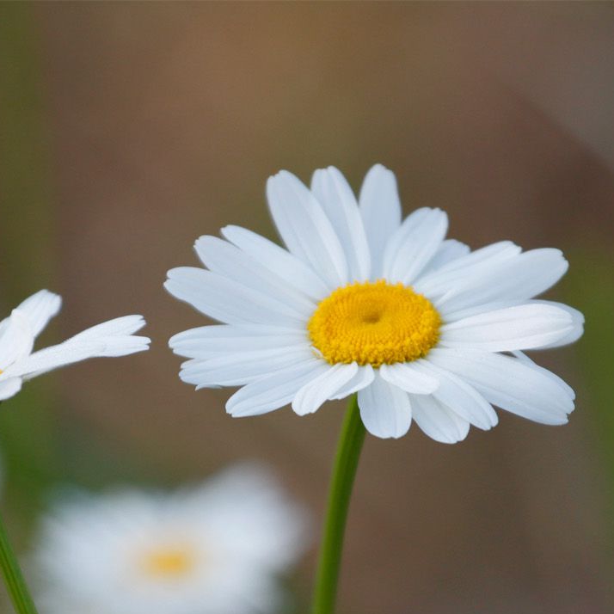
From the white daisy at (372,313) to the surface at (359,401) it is eighteen millimetres.
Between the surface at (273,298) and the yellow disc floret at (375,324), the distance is thirteen millimetres.
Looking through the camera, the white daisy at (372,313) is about two hundred three millimetres away.
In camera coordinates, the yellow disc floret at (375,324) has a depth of two hundred one millimetres.
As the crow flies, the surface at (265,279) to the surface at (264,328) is seven millimetres.
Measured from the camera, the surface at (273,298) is two hundred five millimetres away.
